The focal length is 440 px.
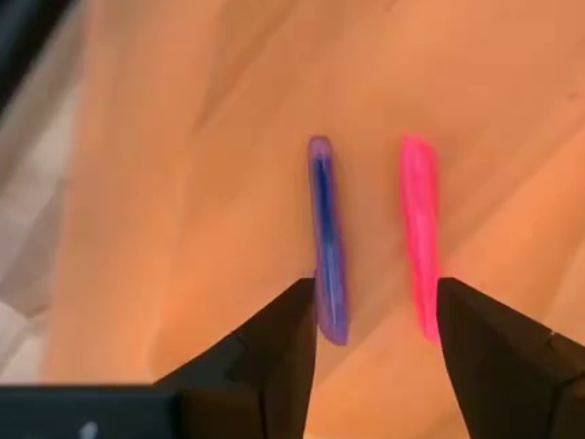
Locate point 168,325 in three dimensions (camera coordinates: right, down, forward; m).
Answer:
(-0.057, 0.049, 0.210)

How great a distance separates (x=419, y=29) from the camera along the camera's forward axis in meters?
0.16

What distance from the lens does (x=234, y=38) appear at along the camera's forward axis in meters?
0.17

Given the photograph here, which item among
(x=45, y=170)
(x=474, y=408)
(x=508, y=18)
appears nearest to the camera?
(x=474, y=408)

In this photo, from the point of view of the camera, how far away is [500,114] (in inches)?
6.44

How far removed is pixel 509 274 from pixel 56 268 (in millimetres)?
202

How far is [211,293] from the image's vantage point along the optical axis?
202mm

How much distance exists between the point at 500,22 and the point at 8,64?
0.611 feet

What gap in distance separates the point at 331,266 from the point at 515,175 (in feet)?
0.28

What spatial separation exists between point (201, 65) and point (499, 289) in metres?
0.15

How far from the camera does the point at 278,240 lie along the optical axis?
0.19 metres

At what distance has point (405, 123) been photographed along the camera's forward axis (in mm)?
171

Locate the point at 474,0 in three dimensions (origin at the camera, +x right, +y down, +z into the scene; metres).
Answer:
(0.067, -0.081, 0.156)

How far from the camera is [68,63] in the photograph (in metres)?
0.18

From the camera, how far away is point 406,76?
0.17m

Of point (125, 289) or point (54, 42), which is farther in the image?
point (125, 289)

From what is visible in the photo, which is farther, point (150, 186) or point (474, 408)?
point (150, 186)

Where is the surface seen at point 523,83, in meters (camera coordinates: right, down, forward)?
(0.089, -0.052, 0.160)

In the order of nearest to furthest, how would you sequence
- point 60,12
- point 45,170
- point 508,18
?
1. point 508,18
2. point 60,12
3. point 45,170

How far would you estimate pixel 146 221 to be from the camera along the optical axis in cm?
19.7

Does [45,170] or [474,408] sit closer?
[474,408]

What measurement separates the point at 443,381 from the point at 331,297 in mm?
69

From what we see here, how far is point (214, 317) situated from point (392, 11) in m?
0.15
